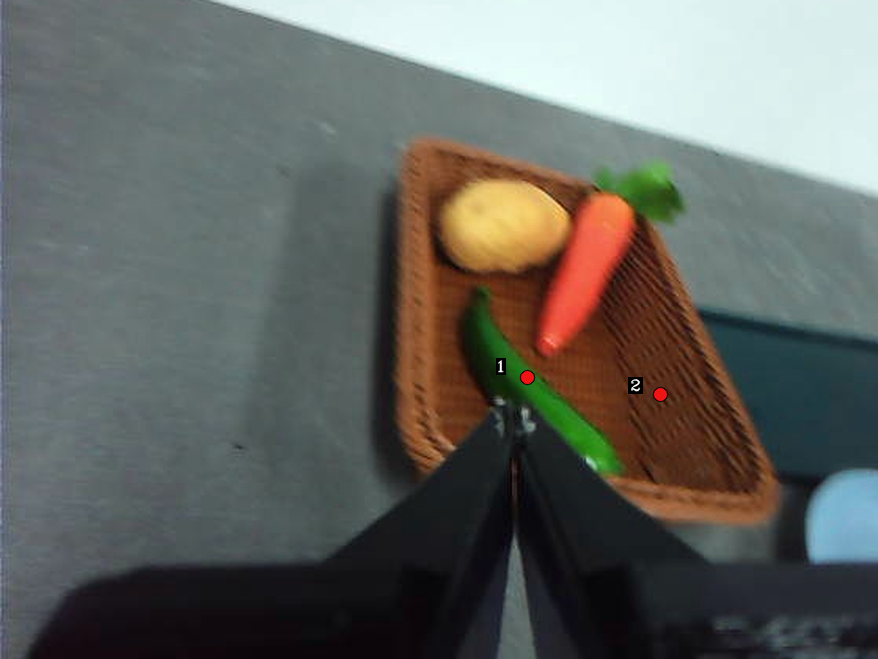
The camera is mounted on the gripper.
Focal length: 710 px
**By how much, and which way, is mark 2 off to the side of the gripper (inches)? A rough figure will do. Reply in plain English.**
3 inches right, more or less.

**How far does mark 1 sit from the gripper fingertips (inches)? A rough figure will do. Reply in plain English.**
About 10 inches from mark 1.

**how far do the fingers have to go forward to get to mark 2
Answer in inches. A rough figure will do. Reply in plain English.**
I'd say 10 inches.

